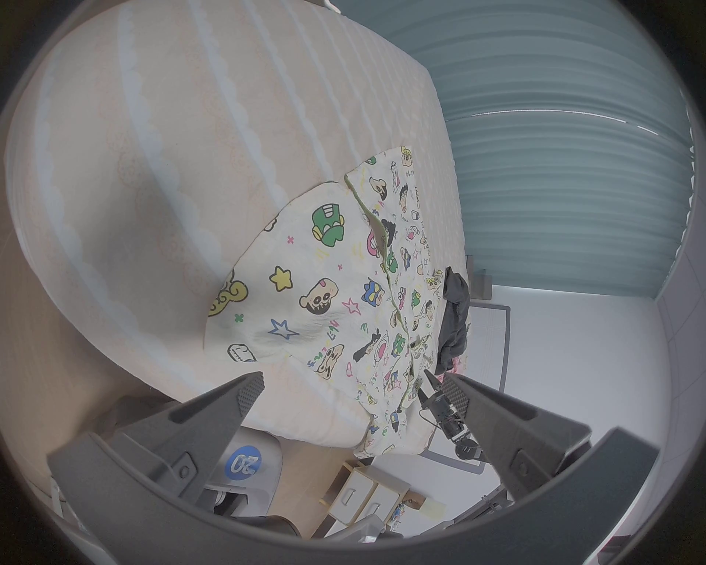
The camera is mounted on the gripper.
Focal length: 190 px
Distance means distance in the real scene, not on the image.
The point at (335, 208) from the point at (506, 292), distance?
Approximately 90 inches

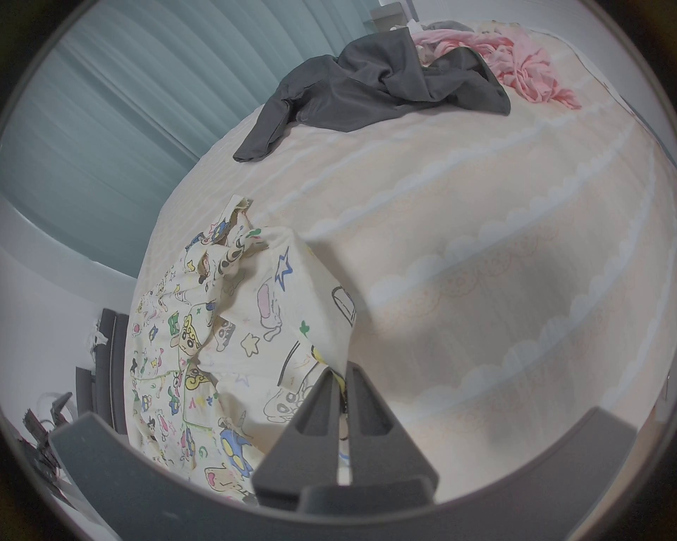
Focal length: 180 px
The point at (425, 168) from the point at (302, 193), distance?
Approximately 5 inches

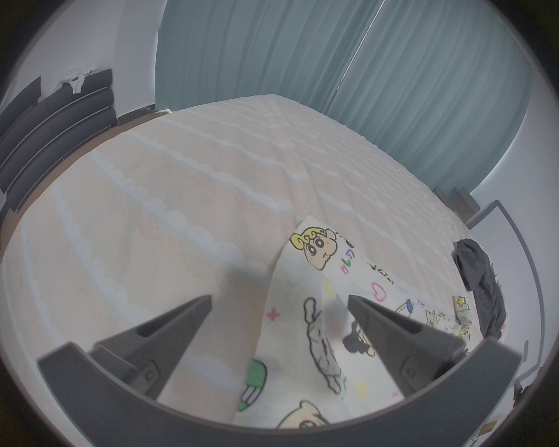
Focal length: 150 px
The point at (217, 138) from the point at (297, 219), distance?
Approximately 8 inches

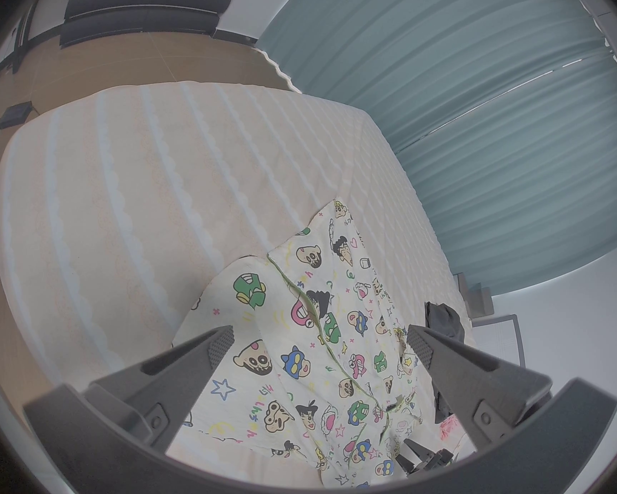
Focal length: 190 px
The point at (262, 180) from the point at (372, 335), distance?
Approximately 14 inches

